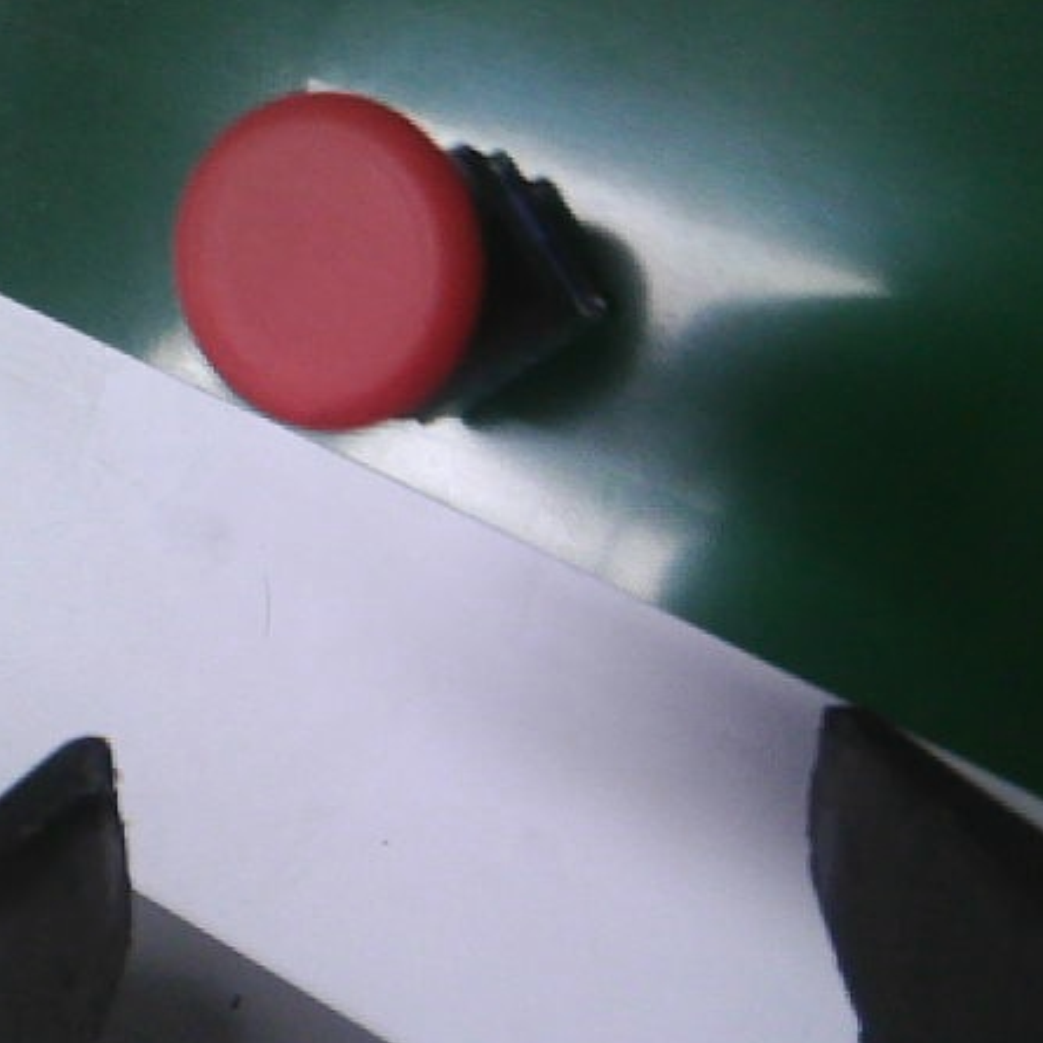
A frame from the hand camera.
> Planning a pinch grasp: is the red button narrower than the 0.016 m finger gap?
no
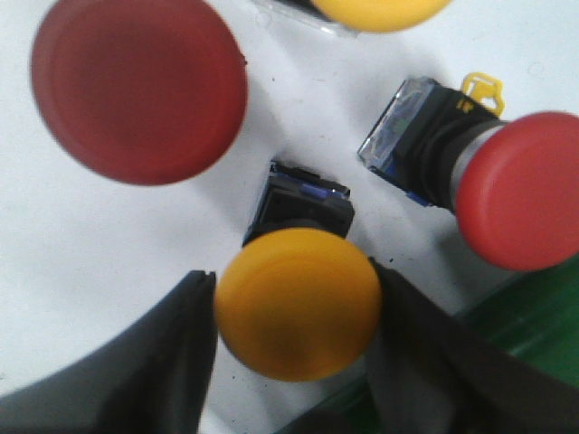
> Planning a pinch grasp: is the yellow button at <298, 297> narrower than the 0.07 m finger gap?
yes
